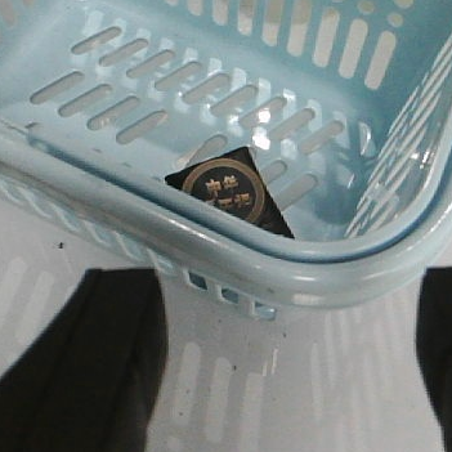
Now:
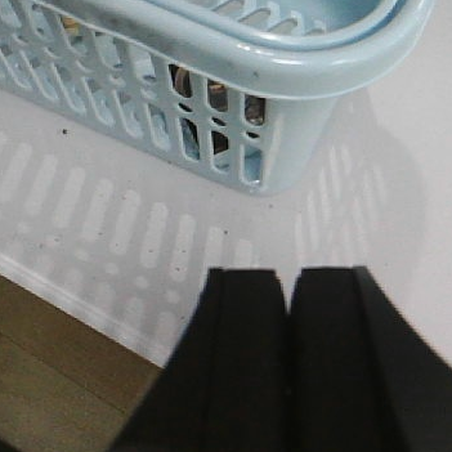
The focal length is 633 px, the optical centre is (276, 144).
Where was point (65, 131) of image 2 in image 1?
[61, 245]
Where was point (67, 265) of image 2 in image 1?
hidden
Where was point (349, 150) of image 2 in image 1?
hidden
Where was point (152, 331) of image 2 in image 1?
out of view
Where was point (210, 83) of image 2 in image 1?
hidden
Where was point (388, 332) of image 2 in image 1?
on the gripper
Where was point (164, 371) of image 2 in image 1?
on the gripper
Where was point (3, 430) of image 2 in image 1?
out of view
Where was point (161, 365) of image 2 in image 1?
out of view
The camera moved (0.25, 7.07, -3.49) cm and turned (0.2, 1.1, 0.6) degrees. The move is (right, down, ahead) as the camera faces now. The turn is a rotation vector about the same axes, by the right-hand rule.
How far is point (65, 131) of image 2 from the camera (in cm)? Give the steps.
Match in image 1: (61, 245)
Lens distortion: small
With the camera's turn undone = (61, 245) rotated by (-0.2, -1.1, -0.6) degrees = (48, 250)
Disparity in y = 250 − 131 = 119 px
Pixels from centre = 250 − 144 = 106 px
Depth = (focal length × move down − pixels from centre × move ahead) ÷ disparity = (633 × 7.07 − 106 × (-3.49)) ÷ 119 = (4475.31 − (-369.94)) ÷ 119 = 4845.25 ÷ 119 = 40.7 cm
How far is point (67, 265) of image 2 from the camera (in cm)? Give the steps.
Match in image 1: hidden, so can't triangulate
Depth ≈ 37.2 cm
